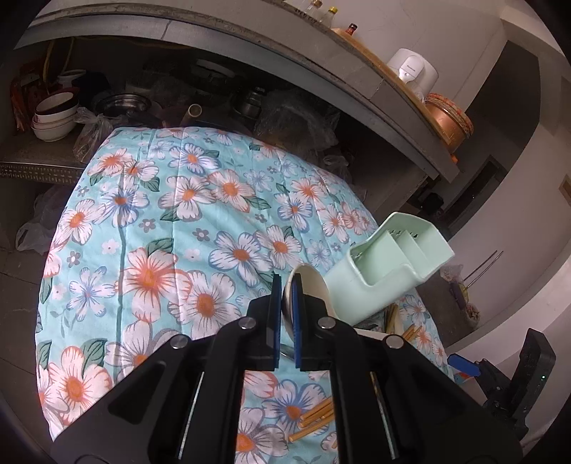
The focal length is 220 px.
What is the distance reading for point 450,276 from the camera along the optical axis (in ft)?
6.69

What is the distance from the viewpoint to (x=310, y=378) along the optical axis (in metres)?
0.17

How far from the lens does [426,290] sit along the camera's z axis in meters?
1.62

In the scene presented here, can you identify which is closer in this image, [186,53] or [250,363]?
[250,363]

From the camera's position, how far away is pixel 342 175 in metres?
0.79

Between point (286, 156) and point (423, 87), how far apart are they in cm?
75.5

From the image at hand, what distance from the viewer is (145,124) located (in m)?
0.32

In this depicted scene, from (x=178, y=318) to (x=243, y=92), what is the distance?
790 millimetres

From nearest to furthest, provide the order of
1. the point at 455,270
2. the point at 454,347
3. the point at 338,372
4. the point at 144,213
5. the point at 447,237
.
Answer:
the point at 338,372 < the point at 144,213 < the point at 454,347 < the point at 455,270 < the point at 447,237

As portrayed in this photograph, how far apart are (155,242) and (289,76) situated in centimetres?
33.9

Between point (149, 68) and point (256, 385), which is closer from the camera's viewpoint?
point (256, 385)

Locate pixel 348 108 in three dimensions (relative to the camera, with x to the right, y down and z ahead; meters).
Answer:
(0.130, -0.251, 0.405)

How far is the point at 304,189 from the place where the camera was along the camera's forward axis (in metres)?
0.38

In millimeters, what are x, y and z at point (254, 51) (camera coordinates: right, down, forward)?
(-50, -269, 253)

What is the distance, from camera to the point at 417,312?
33.0cm

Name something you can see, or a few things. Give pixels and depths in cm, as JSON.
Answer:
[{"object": "white ladle", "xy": [314, 286], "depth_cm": 13.6}, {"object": "concrete counter", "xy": [321, 71], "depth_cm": 28.8}]

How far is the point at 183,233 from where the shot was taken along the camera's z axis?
0.663 ft

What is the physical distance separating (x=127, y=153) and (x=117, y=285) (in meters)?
0.21
